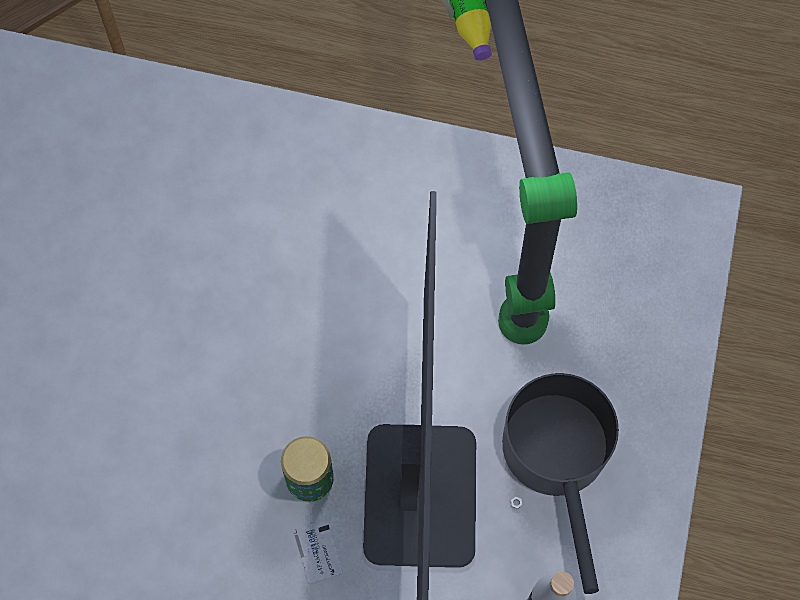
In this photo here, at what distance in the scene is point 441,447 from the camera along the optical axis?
82.04 inches

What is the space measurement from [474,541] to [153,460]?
0.51m

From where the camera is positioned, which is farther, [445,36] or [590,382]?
[445,36]

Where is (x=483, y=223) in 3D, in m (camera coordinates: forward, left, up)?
(2.241, -0.140, 0.128)

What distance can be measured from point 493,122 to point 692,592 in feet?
3.94

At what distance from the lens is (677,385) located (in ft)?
7.01

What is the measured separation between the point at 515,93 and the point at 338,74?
151.1cm

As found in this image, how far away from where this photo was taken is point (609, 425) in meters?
2.06

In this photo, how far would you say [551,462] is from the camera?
208.2 cm

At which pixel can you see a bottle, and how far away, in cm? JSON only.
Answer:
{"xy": [474, 26], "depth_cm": 224.0}

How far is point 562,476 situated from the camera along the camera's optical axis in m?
2.07

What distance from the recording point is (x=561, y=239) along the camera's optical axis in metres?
2.23

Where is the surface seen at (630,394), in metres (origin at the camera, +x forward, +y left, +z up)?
(2.129, -0.366, -0.150)

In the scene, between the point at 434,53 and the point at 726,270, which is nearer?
the point at 726,270

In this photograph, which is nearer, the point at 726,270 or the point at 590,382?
the point at 590,382

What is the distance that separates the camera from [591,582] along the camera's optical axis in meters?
1.89

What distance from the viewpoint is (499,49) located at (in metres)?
1.91

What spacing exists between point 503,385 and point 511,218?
295mm

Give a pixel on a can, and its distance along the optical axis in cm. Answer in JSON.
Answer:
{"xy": [307, 468], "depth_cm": 196.7}
